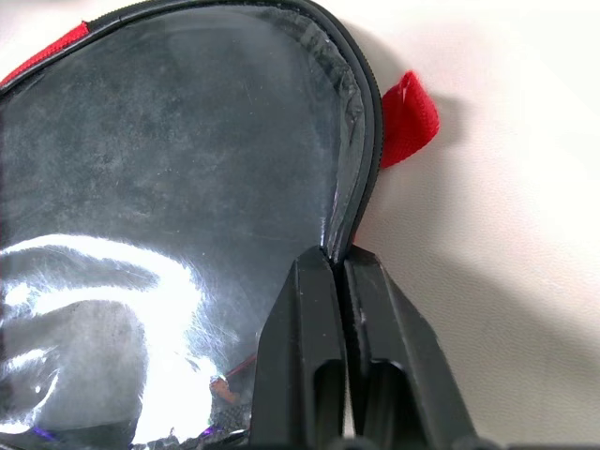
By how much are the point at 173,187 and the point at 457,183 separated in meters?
0.09

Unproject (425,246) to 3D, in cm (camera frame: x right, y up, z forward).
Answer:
(3.9, -0.6, 11.0)

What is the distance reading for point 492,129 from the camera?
11.8cm

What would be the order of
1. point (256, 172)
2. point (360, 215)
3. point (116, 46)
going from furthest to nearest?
point (116, 46), point (256, 172), point (360, 215)

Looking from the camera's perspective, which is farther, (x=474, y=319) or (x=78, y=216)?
(x=78, y=216)

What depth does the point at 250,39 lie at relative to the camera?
0.14 meters

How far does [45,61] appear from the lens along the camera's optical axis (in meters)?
0.18

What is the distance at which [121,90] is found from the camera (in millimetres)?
157

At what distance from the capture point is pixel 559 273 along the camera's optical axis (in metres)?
0.10

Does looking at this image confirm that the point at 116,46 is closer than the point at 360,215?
No

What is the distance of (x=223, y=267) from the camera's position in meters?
0.11

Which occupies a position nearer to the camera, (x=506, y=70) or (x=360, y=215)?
(x=360, y=215)

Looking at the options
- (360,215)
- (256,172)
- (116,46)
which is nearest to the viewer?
(360,215)

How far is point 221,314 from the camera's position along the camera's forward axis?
0.10 metres

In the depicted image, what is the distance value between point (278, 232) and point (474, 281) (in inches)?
2.24

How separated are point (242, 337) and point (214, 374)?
0.01 metres

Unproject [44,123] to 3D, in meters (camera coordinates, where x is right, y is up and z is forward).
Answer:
(-0.114, 0.046, 0.167)

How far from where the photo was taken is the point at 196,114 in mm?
134

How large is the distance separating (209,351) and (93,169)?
91mm

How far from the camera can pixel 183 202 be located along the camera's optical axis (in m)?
0.12

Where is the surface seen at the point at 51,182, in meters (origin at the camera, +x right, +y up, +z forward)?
(-0.101, 0.018, 0.151)

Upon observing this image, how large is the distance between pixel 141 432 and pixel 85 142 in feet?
0.37
